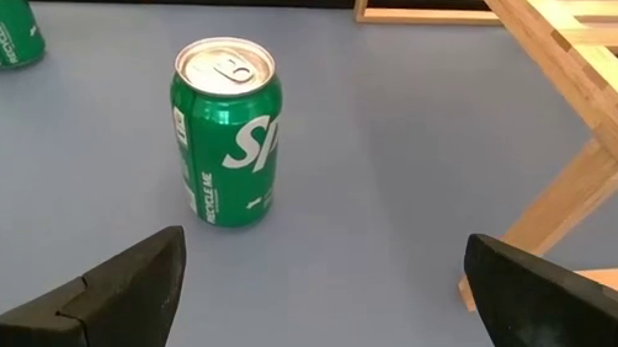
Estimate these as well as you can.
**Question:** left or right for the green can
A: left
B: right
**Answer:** A

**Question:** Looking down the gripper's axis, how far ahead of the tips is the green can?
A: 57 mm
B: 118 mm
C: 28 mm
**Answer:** B

